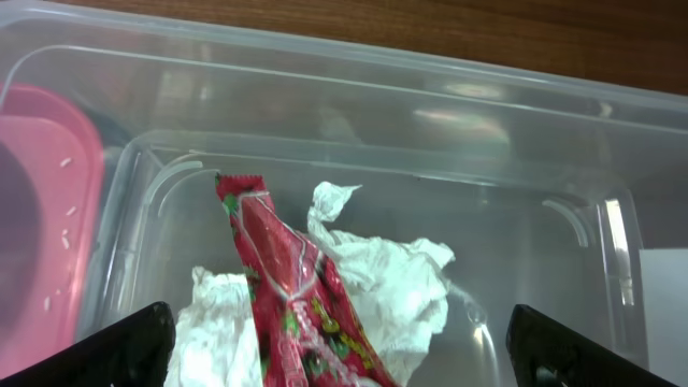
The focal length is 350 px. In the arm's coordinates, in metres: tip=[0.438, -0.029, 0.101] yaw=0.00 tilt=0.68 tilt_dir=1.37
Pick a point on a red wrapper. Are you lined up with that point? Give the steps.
Red wrapper: pixel (316, 349)
Where the gripper would land if it went straight down: (317, 303)
Offset right in the image ~ -0.001 m
Offset up in the image ~ -0.019 m
Image right, in the arm's axes = (cos(yaw), sin(yaw)) = (cos(0.00), sin(0.00)) = (1.000, 0.000)
Image up, in the arm's axes = (-sin(yaw), cos(yaw)) = (0.000, 1.000)
Move = offset right * image right + offset up * image up = -0.001 * (1.000, 0.000) + (-0.019) * (0.000, 1.000) = (-0.001, -0.019) m
Target = tip + move = (0.438, -0.029) + (-0.001, -0.019) = (0.437, -0.048) m
Distance to move = sqrt((-0.001)**2 + (-0.019)**2) = 0.019 m
Lined up (within 0.02 m)? 0.019 < 0.02, so yes
